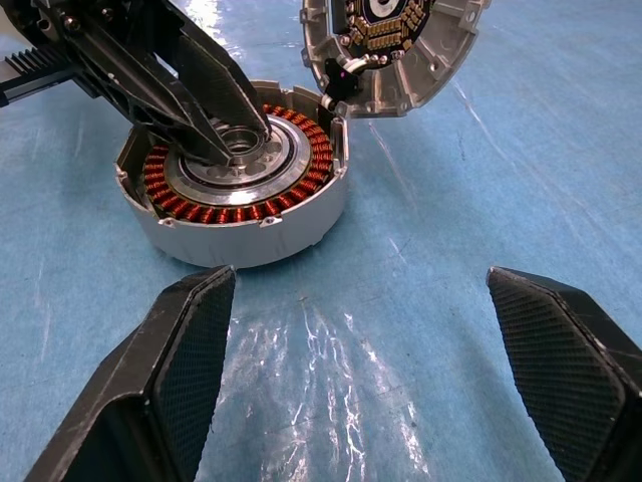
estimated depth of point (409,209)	18.0cm
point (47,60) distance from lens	15.2cm
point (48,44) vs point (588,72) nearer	Point (48,44)
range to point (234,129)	16.5cm
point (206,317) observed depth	8.0cm
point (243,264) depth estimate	14.9cm
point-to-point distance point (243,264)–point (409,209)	8.0cm
